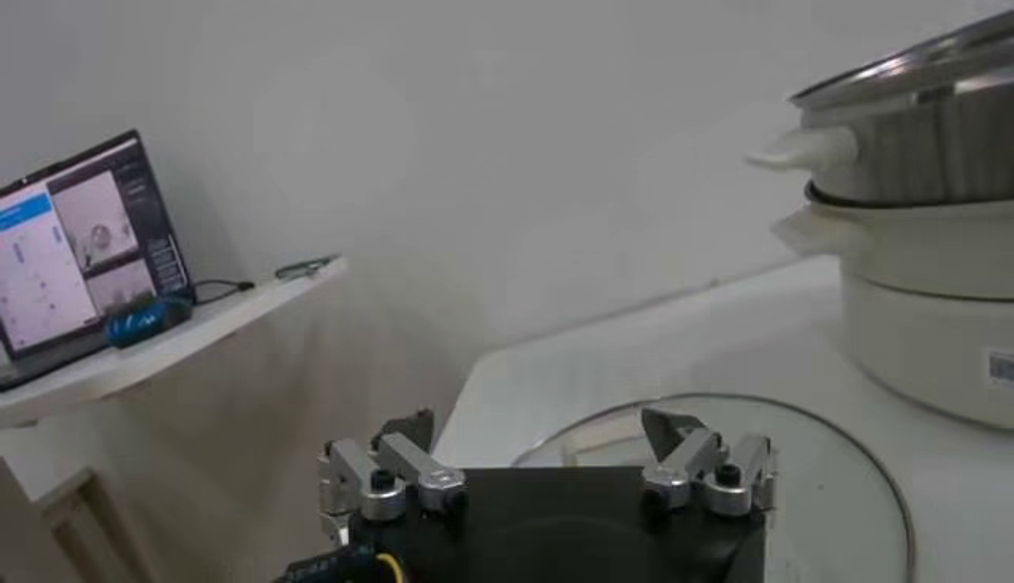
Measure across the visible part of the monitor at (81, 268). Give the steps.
Physical size ≈ 24.1 cm
Edges: (44, 169), (102, 323)
Size in the image = √((102 − 44)² + (323 − 169)²) = 165 px
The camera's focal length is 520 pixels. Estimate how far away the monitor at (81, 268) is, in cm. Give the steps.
Distance = focal length × physical size ÷ size in the image = 520 × 24.1 ÷ 165 = 76.0 cm
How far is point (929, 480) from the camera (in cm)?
29.3
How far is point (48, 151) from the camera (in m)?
0.825
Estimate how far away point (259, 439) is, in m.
0.915
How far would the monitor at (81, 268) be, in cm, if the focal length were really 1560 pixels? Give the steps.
Distance = focal length × physical size ÷ size in the image = 1560 × 24.1 ÷ 165 = 227.9 cm
